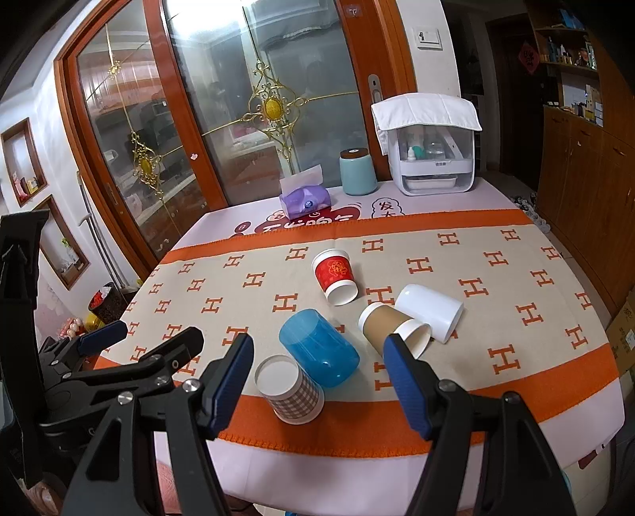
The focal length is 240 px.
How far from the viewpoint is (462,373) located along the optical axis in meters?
0.26

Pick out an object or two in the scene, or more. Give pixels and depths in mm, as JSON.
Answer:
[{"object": "white cup", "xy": [430, 312], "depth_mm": 296}, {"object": "red paper cup", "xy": [335, 273], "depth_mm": 389}, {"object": "checked paper cup", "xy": [291, 392], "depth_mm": 231}, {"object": "brown paper cup", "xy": [391, 327], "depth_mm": 284}, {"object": "blue plastic cup", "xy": [317, 349], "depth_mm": 292}]

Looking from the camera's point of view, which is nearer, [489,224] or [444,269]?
[444,269]

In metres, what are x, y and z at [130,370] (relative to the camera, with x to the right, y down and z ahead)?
(-0.092, 0.048, 0.086)

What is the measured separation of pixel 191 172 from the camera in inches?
36.66

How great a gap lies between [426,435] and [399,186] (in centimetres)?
69.8

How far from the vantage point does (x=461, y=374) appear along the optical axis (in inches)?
10.42

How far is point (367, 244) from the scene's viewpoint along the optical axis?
1.718ft

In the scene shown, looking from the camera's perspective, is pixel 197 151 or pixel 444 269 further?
pixel 197 151

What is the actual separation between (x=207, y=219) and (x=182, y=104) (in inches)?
19.08

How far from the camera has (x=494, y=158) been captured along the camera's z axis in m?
2.37

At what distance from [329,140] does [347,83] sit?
22.3cm

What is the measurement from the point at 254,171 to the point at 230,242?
346 mm

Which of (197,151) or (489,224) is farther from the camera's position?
(197,151)

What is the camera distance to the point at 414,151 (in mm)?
565

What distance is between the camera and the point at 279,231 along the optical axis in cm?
65.6

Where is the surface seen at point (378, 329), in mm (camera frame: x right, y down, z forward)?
(77, 71, 297)

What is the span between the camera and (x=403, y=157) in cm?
57.8
